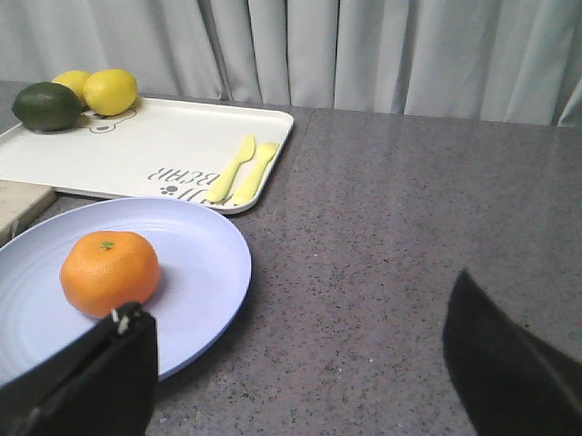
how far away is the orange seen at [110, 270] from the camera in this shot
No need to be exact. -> 0.34 meters
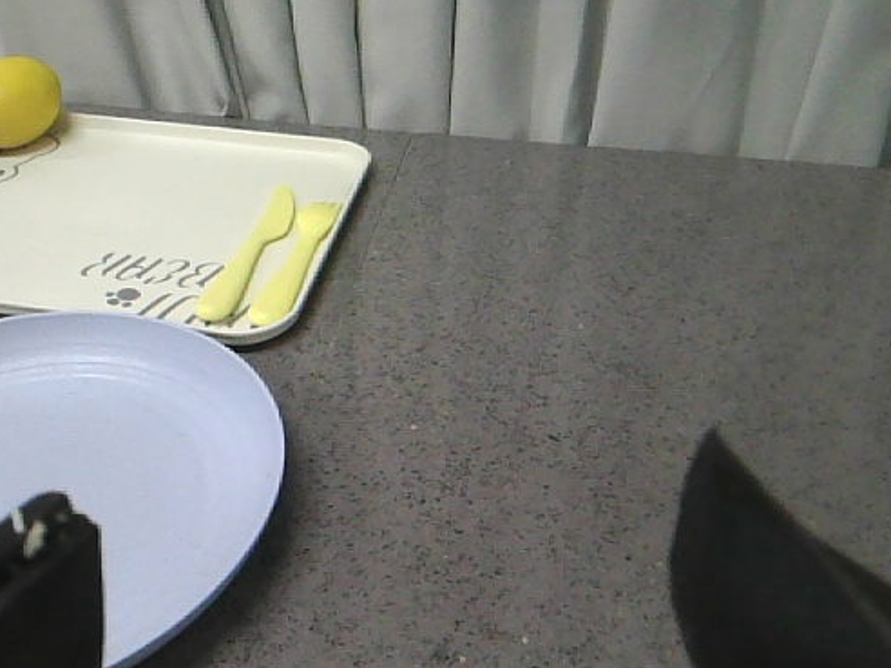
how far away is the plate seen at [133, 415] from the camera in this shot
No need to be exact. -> 0.44 meters
